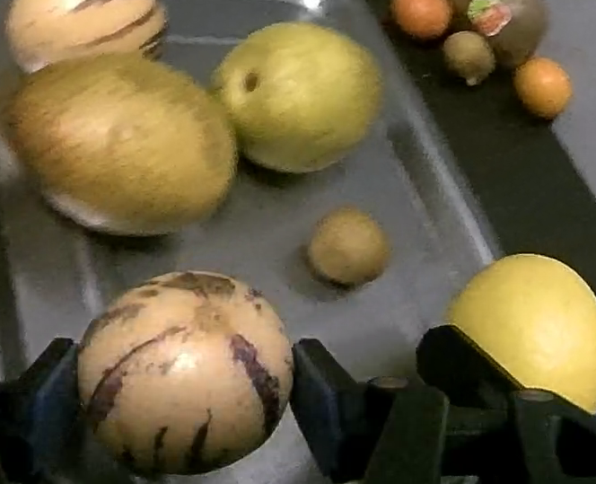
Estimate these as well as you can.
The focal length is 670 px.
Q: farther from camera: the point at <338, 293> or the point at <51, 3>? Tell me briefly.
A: The point at <338, 293>.
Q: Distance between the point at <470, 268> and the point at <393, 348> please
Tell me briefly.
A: It comes to 53 millimeters.
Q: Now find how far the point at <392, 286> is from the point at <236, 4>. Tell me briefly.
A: Around 149 millimeters.
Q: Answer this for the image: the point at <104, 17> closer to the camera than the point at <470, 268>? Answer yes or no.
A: yes
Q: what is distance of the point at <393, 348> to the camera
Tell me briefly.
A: The camera is 234 millimeters from the point at <393, 348>.
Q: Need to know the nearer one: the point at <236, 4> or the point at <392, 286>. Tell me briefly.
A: That would be the point at <392, 286>.
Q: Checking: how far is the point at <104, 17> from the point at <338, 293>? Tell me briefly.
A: 123 millimeters
